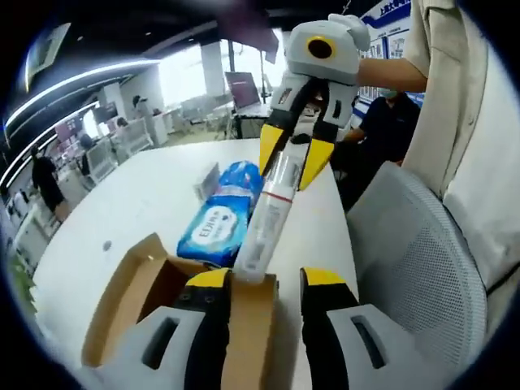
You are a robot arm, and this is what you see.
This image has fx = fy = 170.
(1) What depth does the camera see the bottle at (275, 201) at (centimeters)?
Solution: Approx. 14.0 centimeters.
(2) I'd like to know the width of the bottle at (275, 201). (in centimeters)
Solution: Approx. 2.6 centimeters.
